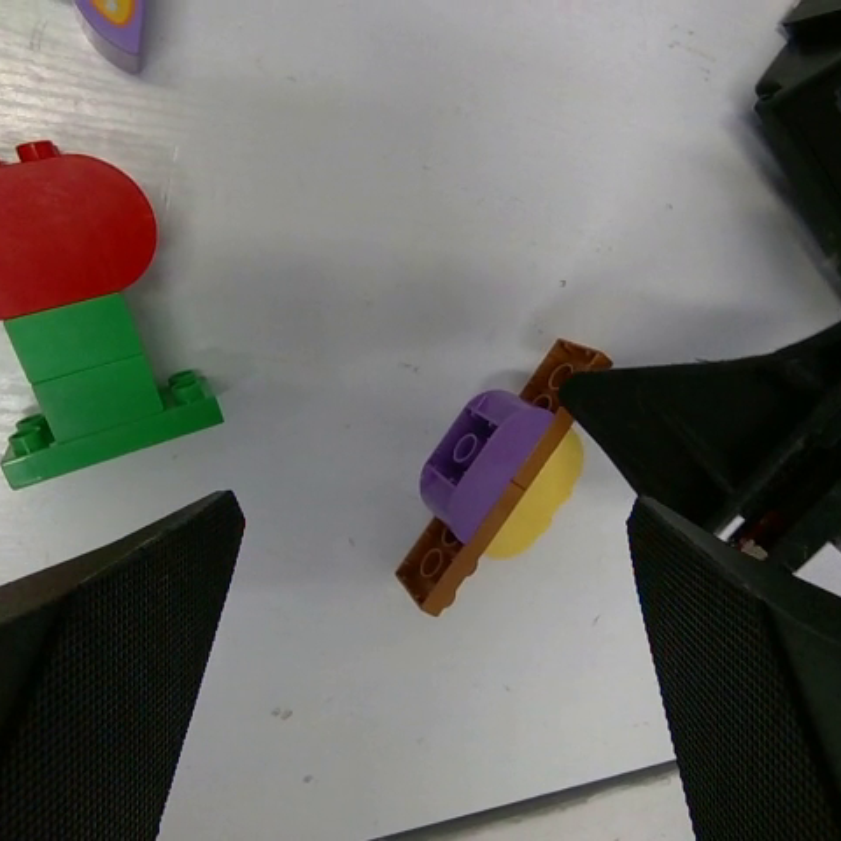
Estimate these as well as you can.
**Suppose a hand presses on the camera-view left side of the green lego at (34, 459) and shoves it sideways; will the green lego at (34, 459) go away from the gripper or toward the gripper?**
Toward the gripper

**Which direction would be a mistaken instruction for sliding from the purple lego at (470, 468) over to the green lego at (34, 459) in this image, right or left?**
Right

